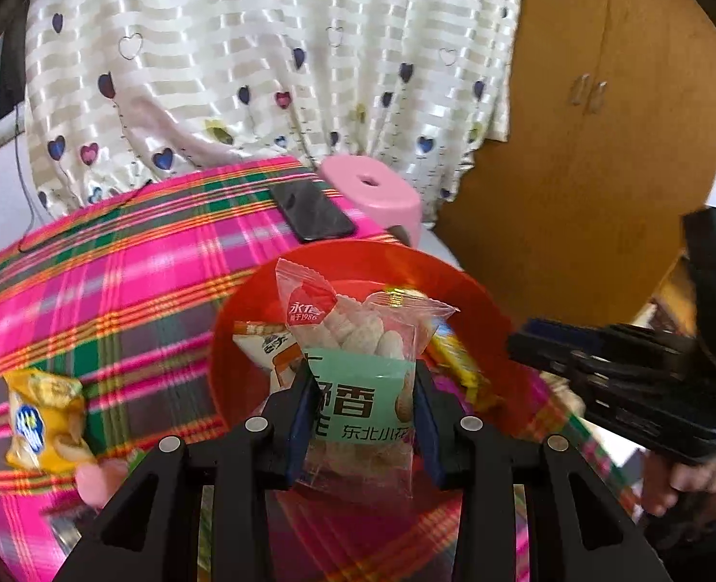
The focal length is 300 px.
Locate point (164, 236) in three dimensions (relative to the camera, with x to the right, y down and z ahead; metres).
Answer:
(-0.248, -0.070, 0.317)

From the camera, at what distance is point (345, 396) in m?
0.096

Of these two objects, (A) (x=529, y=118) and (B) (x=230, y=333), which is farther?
(A) (x=529, y=118)

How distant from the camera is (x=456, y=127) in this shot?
0.715m

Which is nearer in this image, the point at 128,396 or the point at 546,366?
the point at 546,366

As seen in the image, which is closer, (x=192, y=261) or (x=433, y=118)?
(x=192, y=261)

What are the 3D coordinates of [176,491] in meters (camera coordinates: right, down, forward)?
(-0.042, 0.046, 0.047)

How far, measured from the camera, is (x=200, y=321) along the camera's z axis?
0.236m

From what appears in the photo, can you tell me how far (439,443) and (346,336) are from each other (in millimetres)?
53

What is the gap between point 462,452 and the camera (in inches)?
2.66

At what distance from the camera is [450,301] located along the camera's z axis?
0.265 metres

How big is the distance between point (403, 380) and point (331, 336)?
3.1cm

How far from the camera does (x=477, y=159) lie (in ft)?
2.752

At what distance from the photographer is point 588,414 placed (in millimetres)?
91

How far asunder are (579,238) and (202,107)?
957mm

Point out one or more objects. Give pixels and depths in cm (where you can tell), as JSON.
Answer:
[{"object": "yellow cracker pack", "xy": [45, 417]}, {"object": "bench", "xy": [122, 283], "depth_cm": 25.0}, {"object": "peanut bag", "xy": [358, 355], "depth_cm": 10.1}, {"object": "red bowl", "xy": [478, 297], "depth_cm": 23.8}]

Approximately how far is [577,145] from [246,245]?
818 millimetres

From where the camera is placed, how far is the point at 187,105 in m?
0.401
